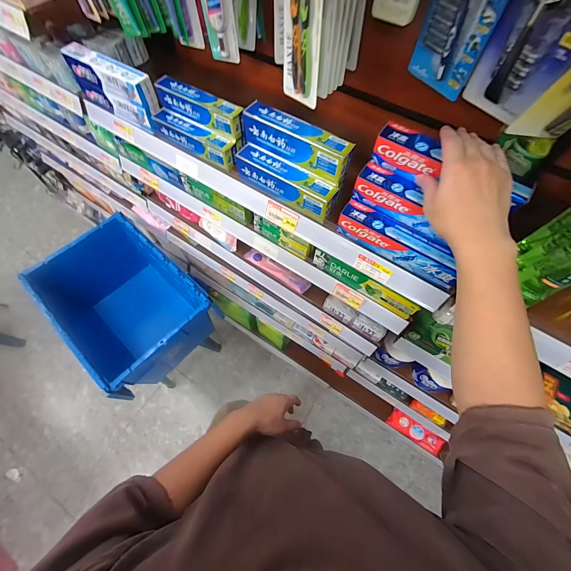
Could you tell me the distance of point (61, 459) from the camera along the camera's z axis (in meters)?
1.538

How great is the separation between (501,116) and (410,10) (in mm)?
187

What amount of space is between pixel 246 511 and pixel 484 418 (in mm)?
304

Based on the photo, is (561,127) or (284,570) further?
(561,127)

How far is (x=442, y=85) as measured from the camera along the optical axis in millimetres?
400

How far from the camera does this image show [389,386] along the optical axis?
1.066 meters

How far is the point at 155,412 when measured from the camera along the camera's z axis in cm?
159.6

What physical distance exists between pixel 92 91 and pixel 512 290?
2.847 ft

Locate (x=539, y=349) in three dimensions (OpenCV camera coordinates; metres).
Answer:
(0.381, 0.096, 0.400)

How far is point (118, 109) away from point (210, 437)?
70.5 centimetres

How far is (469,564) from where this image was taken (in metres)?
0.244

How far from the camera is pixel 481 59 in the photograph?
35.7cm

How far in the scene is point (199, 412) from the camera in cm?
163.1

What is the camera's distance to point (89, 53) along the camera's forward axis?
0.543 meters

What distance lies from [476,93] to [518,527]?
0.520 meters

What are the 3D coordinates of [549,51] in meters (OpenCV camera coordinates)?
(0.293, -0.259, 0.297)

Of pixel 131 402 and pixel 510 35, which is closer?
pixel 510 35

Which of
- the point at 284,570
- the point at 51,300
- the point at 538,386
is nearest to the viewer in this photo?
the point at 284,570

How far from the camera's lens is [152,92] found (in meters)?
0.530

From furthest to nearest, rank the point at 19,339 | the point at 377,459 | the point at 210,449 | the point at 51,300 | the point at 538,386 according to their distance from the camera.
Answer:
the point at 19,339 → the point at 377,459 → the point at 51,300 → the point at 210,449 → the point at 538,386

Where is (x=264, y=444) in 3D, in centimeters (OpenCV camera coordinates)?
(-4.2, 31.4, 53.0)

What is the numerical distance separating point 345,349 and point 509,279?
81.7 cm

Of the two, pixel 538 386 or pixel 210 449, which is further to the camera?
pixel 210 449
